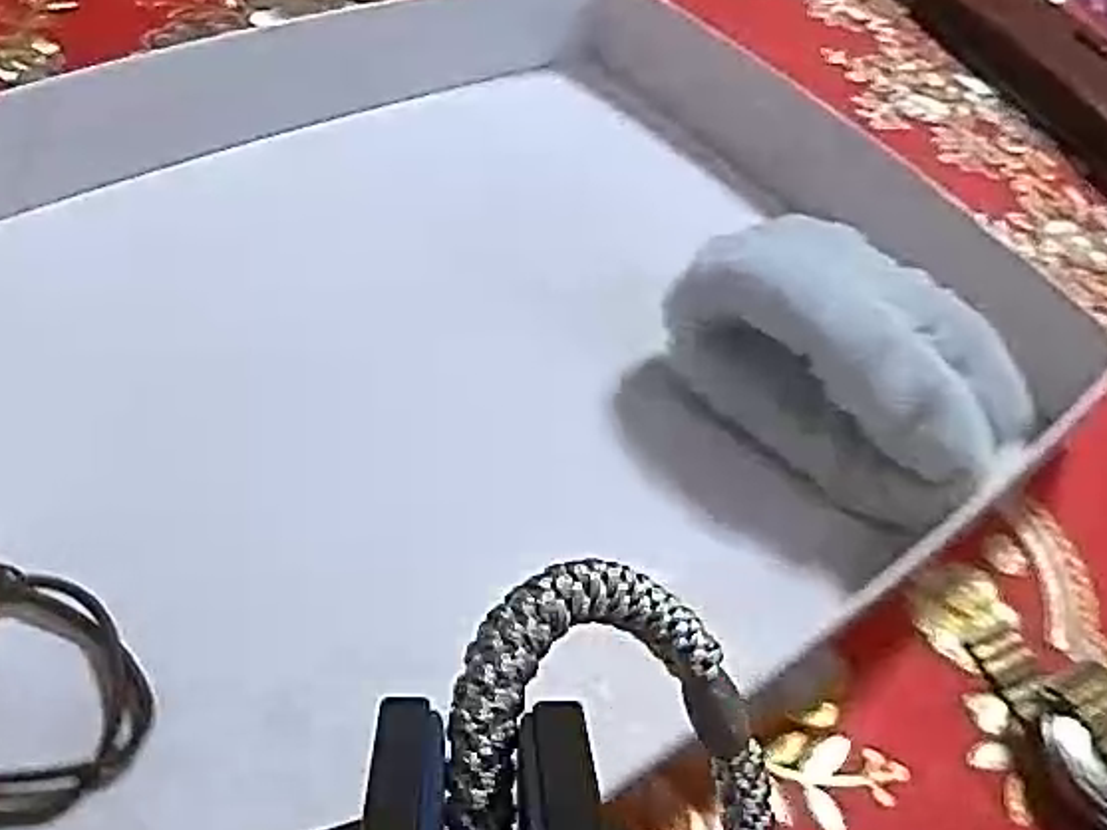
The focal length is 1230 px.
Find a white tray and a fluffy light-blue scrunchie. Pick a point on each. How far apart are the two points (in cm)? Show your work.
White tray: at (281, 340), depth ≈ 27.8 cm
Fluffy light-blue scrunchie: at (855, 366), depth ≈ 25.2 cm
Offset in the image plane ≈ 12.5 cm
Depth offset = 27.8 - 25.2 = 2.6 cm
Total distance = sqrt(offset in the image plane^2 + depth offset^2) = sqrt(12.5^2 + 2.6^2) = 12.8 cm
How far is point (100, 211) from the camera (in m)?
0.300
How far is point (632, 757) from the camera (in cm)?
21.2
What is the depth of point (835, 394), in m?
0.256
